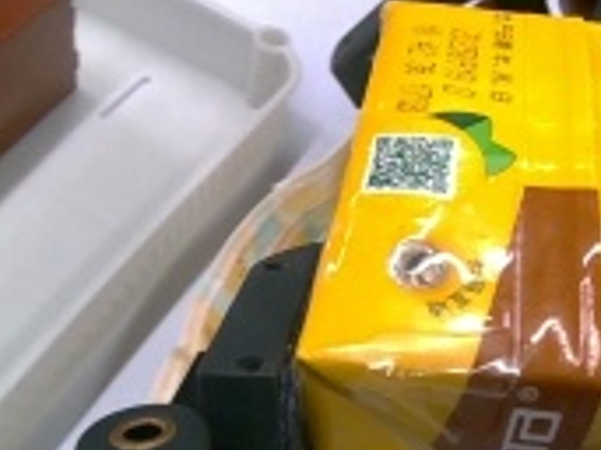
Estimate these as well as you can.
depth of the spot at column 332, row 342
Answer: 7.4 centimeters
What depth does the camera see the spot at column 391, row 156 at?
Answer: 8.8 centimeters
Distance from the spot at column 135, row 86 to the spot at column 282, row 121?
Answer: 7.5 centimeters
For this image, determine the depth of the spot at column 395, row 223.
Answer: 8.2 centimeters
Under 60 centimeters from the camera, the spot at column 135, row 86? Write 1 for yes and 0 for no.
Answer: 1
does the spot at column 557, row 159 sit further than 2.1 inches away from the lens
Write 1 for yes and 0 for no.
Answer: 1
